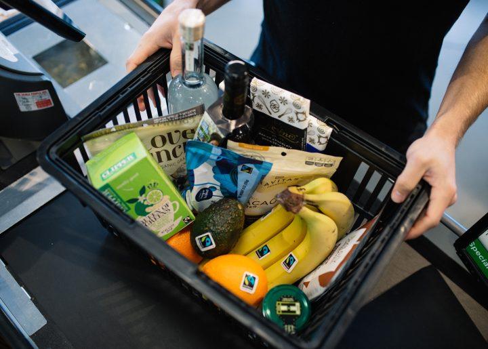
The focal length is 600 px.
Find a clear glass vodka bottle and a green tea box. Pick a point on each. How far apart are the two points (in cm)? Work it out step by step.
Clear glass vodka bottle: pixel (192, 67), depth: about 86.9 cm
Green tea box: pixel (139, 187), depth: about 85.7 cm
Gap in the image plane: about 18.9 cm
Depth gap = 86.9 - 85.7 = 1.2 cm
Distance = sqrt(gap in the image plane^2 + depth gap^2) = sqrt(18.9^2 + 1.2^2) = 18.9 cm
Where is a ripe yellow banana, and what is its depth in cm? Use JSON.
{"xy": [305, 250], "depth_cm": 95.0}
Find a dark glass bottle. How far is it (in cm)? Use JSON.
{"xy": [229, 110], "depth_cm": 83.8}
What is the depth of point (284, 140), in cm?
95.9
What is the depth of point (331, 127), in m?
0.919
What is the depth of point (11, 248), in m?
1.006
